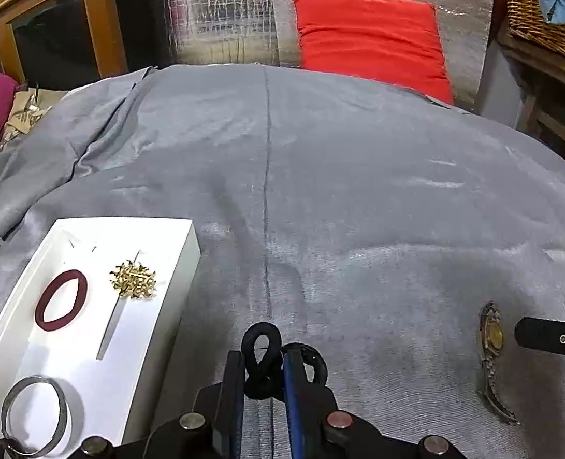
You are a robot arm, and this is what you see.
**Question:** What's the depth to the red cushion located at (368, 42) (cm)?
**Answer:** 69 cm from the camera.

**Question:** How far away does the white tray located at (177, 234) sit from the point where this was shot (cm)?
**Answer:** 23 cm from the camera.

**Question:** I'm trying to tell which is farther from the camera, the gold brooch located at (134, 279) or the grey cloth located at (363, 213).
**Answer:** the grey cloth

